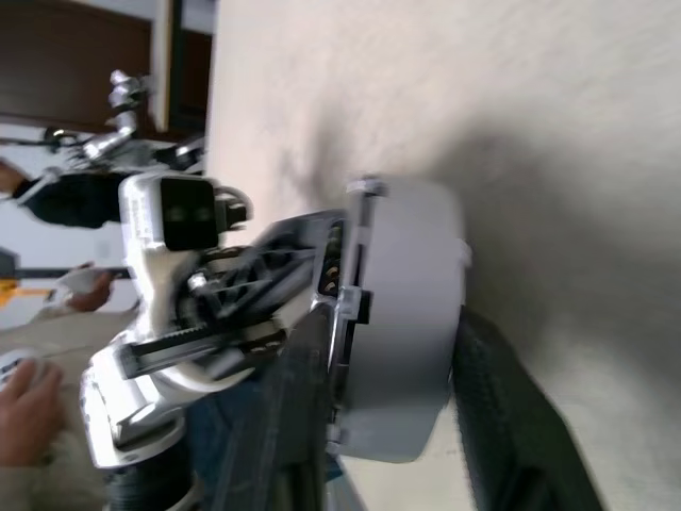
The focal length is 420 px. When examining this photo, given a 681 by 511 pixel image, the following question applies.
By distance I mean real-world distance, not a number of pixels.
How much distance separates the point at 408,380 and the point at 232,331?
4.17 inches

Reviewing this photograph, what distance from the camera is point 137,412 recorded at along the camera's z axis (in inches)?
9.34

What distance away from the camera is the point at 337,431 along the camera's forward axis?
90mm

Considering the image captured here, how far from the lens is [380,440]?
91mm

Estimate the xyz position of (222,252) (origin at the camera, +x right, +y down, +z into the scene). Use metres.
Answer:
(-0.052, 0.000, 0.194)

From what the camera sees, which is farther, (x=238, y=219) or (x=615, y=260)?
(x=238, y=219)

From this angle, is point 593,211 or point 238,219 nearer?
point 593,211

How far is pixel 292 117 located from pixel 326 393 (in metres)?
0.247

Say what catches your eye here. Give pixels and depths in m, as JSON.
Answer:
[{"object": "lid", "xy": [354, 309], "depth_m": 0.085}]

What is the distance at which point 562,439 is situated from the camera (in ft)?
0.207

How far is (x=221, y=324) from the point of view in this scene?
6.76 inches

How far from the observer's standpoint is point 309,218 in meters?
0.155

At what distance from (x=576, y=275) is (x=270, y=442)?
88 mm

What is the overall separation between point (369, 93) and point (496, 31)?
0.076m

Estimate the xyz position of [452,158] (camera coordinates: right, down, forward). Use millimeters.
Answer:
(41, -34, 149)

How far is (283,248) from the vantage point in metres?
0.162

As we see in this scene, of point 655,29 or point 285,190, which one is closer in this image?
point 655,29

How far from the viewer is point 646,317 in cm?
9.4
